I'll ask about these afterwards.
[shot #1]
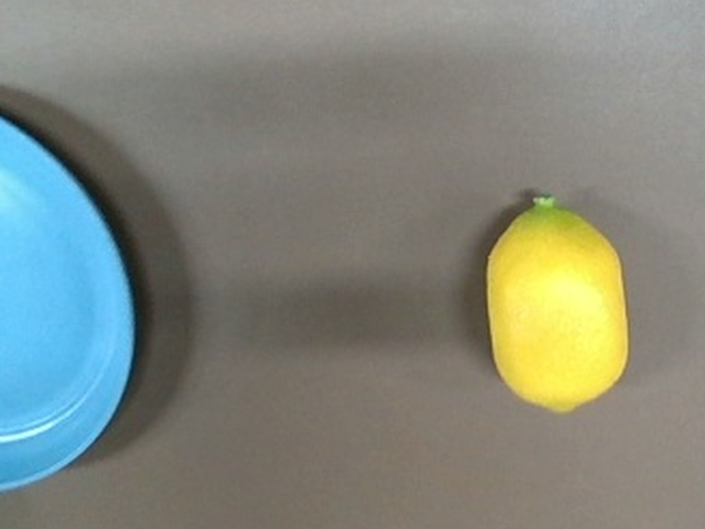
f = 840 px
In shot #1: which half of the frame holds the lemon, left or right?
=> right
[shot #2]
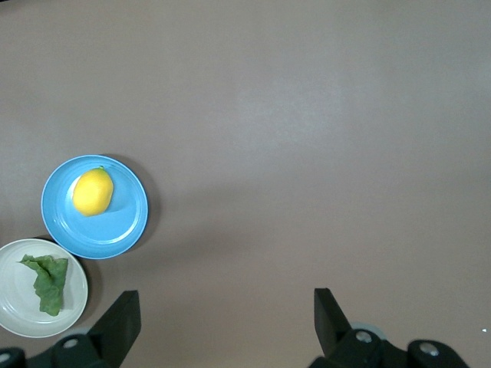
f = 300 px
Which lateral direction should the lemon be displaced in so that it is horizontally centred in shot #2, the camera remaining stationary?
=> right
